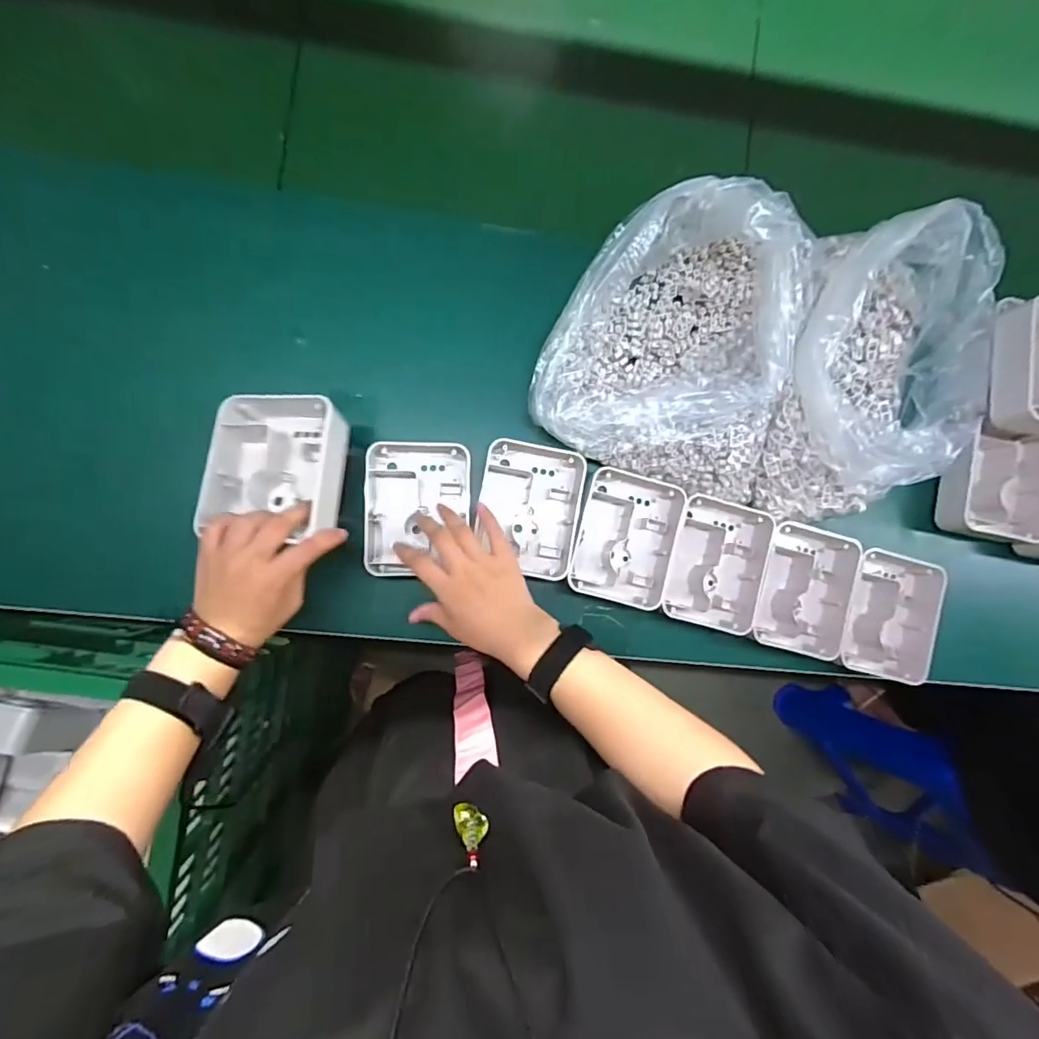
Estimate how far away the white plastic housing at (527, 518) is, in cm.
52.5
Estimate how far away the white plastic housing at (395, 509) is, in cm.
51.4
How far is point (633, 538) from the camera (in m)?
0.517
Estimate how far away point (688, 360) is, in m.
0.450
